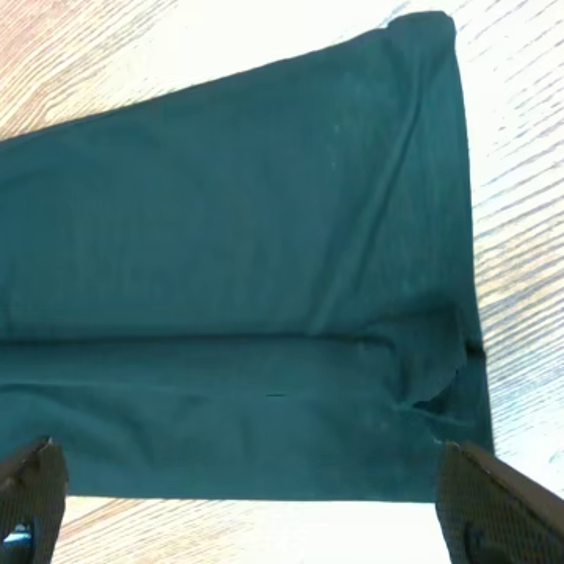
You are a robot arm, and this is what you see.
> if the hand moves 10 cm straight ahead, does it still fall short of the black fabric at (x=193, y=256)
Yes.
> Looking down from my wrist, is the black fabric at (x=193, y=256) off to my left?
Yes.
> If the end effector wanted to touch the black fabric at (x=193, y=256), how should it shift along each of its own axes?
Left by 4.0 cm, down by 6.0 cm, forward by 25.6 cm.
